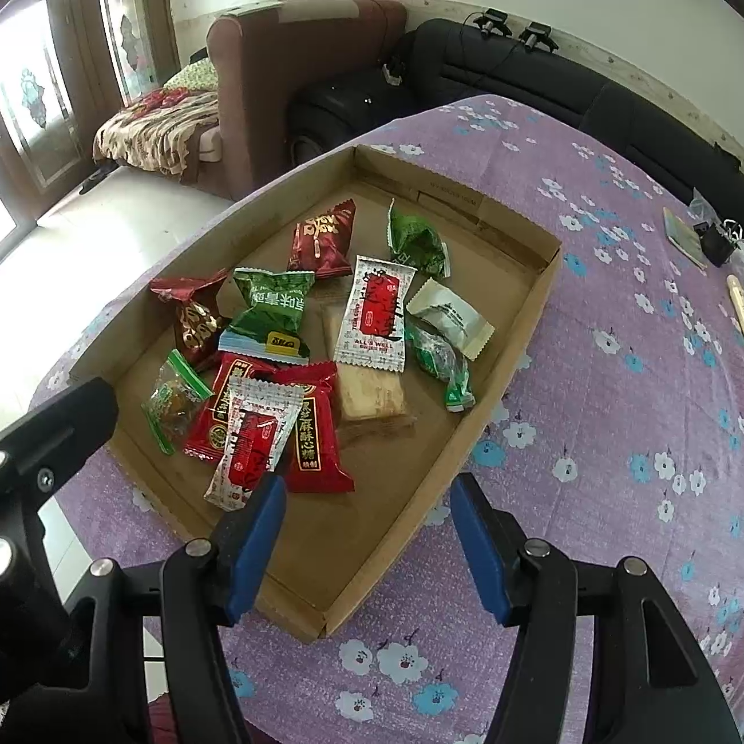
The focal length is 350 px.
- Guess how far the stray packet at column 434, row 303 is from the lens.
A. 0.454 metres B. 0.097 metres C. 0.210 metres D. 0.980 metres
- C
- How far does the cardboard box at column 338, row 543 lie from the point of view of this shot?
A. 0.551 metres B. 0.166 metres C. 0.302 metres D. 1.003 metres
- B
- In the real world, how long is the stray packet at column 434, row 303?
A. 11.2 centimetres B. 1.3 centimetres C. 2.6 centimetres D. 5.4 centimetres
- D
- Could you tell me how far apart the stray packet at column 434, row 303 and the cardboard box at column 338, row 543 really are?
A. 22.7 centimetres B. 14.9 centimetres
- B
